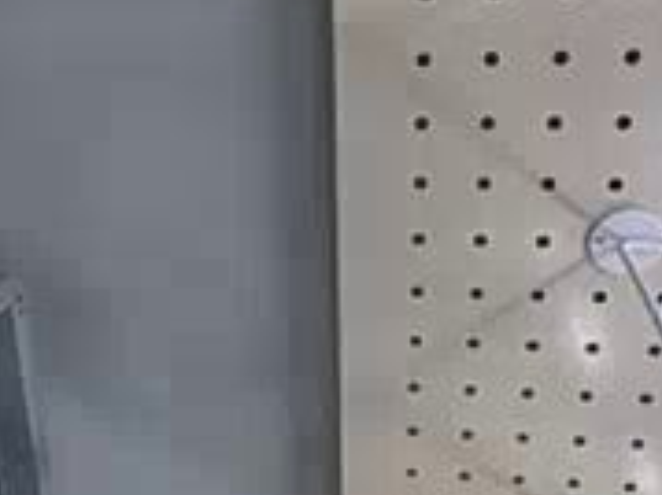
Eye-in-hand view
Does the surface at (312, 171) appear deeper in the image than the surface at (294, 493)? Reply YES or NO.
NO
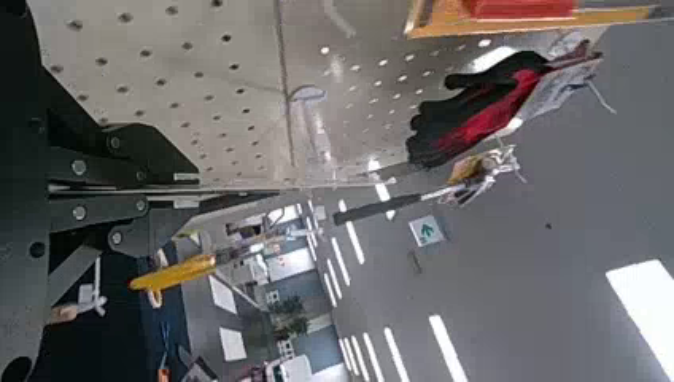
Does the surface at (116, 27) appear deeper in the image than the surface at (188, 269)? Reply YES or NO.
NO
